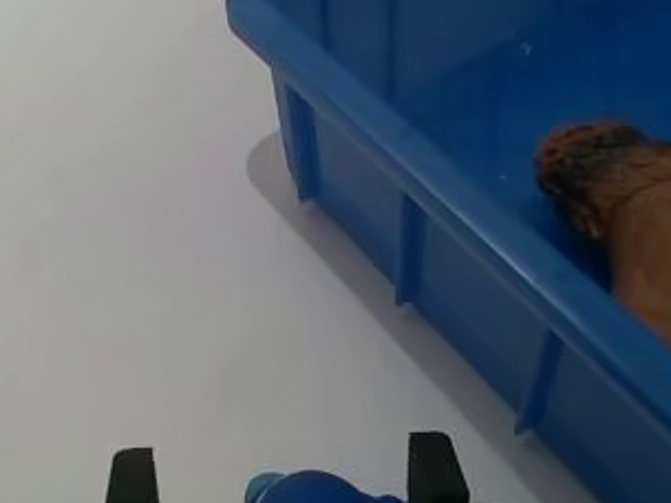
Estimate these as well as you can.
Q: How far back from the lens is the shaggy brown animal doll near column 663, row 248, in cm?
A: 20.8
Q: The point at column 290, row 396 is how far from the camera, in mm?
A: 222
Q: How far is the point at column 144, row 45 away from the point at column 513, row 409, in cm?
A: 18.0
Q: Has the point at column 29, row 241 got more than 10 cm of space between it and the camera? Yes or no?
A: Yes
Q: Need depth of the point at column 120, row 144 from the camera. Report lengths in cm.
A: 27.5
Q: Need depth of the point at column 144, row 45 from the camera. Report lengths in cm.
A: 30.4
